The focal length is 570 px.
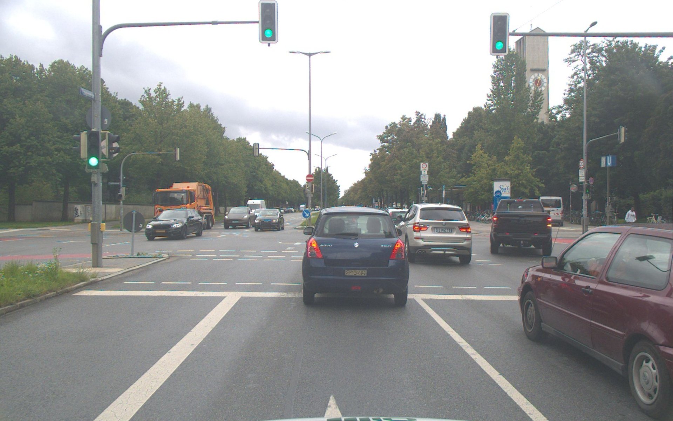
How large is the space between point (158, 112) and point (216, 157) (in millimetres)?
8530

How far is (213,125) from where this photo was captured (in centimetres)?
7064

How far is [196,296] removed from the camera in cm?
958

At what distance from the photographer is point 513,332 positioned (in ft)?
23.4

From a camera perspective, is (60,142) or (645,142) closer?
(645,142)

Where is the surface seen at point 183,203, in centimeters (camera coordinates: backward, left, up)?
(-3854, 1080, 24)

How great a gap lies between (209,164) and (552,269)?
57.8m

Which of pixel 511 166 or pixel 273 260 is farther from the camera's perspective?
pixel 511 166

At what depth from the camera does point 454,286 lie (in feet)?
36.9

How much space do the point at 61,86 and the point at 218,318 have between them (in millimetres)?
53013

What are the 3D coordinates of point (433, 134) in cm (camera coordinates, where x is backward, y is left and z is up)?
(-6083, -978, 745)

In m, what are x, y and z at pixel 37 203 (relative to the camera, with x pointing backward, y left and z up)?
(-53.88, 29.01, 0.35)

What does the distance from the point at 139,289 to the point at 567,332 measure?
751 cm

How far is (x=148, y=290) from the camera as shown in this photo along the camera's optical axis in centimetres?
1026

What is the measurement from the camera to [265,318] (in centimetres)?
788

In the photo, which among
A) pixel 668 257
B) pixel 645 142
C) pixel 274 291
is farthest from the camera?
pixel 645 142

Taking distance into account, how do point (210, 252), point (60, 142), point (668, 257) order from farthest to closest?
point (60, 142)
point (210, 252)
point (668, 257)

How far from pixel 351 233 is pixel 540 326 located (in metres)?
2.98

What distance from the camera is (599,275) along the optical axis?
5.60m

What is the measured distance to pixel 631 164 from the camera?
5042 cm

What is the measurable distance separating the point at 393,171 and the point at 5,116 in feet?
125

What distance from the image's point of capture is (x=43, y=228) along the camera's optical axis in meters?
45.3

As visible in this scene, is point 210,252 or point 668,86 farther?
point 668,86
